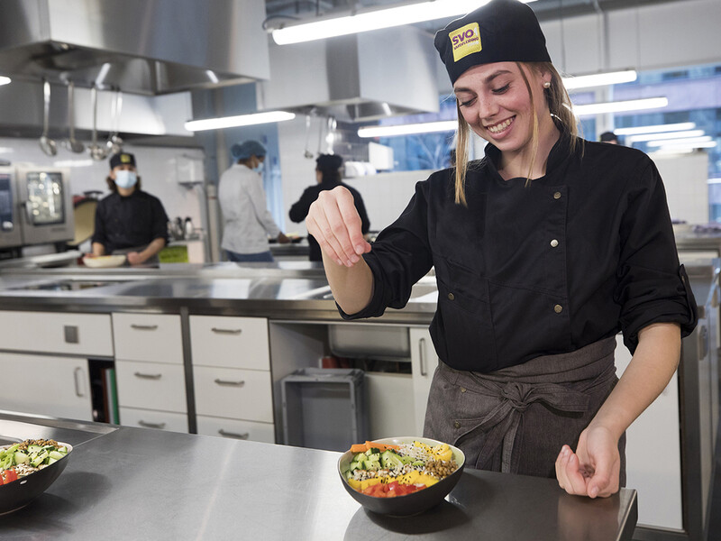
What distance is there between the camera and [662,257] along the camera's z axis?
115 cm

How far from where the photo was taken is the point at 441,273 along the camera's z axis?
1.34 m

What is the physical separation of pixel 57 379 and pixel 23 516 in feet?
8.28

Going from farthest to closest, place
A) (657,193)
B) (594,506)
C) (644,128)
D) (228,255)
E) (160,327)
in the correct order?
(644,128)
(228,255)
(160,327)
(657,193)
(594,506)

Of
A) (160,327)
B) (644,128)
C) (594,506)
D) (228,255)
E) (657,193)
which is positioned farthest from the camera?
(644,128)

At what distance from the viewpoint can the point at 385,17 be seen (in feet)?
9.61

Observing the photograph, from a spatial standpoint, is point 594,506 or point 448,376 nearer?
point 594,506

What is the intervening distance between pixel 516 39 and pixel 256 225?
4.68 m

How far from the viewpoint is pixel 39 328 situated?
3.43 m

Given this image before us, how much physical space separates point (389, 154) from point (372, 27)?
5.87 metres

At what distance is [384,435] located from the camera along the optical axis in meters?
3.07

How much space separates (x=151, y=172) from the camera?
7883 millimetres

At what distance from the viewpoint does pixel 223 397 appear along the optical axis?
9.86 ft

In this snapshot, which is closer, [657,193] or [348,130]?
[657,193]

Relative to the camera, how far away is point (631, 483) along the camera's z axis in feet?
8.07

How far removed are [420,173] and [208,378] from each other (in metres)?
4.06

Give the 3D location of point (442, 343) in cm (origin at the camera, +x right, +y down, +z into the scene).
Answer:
(16, 14, 134)

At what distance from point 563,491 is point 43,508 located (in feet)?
2.65

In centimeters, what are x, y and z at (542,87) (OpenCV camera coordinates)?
(34, -34, 128)

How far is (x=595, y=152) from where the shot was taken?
1.26 metres

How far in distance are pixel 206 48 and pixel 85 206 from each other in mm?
4191

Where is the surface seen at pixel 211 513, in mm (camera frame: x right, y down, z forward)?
(-225, 366, 1038)
